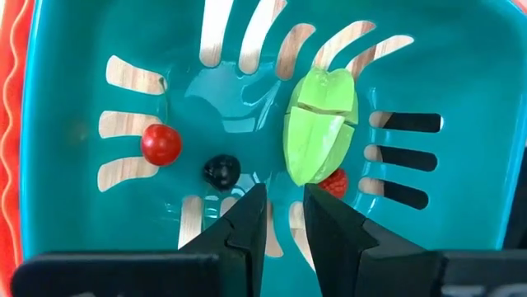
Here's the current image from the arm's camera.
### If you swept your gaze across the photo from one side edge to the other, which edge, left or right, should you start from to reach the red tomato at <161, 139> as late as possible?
Right

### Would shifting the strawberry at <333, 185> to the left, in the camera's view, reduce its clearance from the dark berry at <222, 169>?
Yes

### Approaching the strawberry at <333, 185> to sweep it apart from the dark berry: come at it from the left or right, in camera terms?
Left

